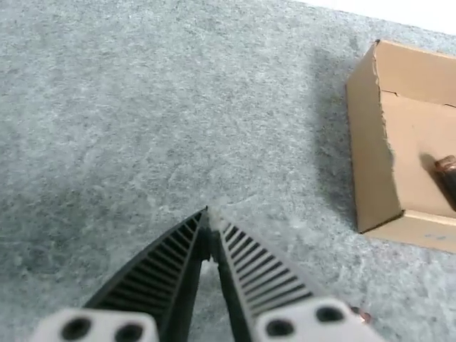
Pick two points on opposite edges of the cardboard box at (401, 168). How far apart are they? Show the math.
True size: about 15.6 cm
Edge pixels: (401, 44), (401, 242)
Apparent size = 242 - 44 = 198 px
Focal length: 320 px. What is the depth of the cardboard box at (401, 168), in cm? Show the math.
Depth = focal length * true size / apparent size = 320 * 15.6 / 198 = 25.2 cm
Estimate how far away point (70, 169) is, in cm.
22.0
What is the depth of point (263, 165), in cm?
24.8
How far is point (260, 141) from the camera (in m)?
0.257
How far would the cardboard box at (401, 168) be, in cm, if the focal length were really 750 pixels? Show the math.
Depth = focal length * true size / apparent size = 750 * 15.6 / 198 = 59.1 cm
